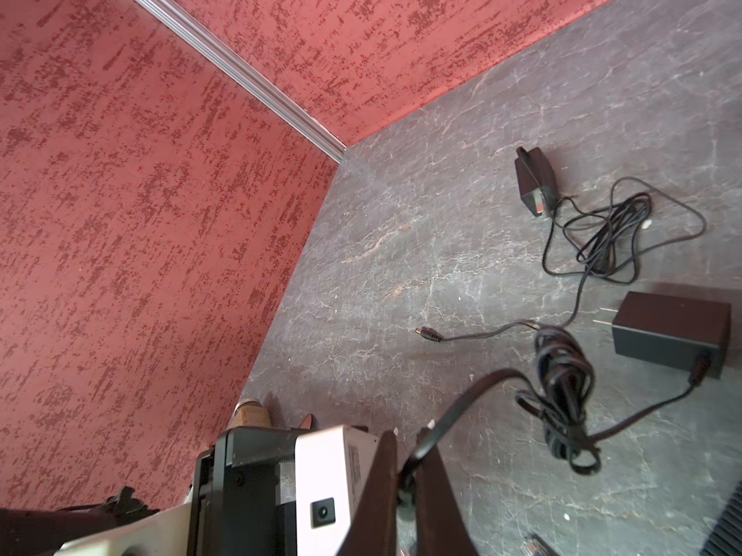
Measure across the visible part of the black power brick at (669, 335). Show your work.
Actual size ~ 3.9 cm
Endpoints: (662, 365), (678, 297)
Size in pixels = sqrt((678 - 662)**2 + (365 - 297)**2) = 70 px
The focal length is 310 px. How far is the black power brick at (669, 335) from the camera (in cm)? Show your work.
Distance from the camera = focal length * actual size / size in pixels = 310 * 3.9 / 70 = 17.3 cm
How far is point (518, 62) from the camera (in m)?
0.43
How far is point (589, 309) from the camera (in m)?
0.24
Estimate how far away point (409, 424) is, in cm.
32.0
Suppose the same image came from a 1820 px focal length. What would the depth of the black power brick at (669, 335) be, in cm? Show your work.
Distance from the camera = focal length * actual size / size in pixels = 1820 * 3.9 / 70 = 101.4 cm
